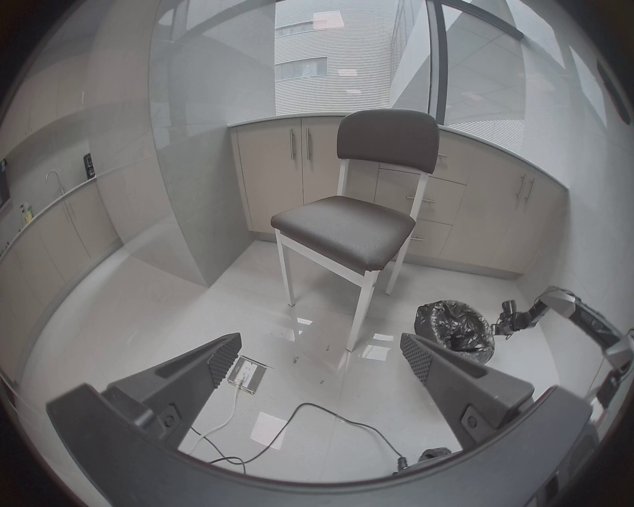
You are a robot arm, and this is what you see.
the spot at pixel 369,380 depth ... 50.9 cm.
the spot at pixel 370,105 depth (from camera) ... 92.5 cm.
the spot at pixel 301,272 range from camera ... 97.6 cm.
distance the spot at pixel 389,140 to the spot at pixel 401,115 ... 10.0 cm.
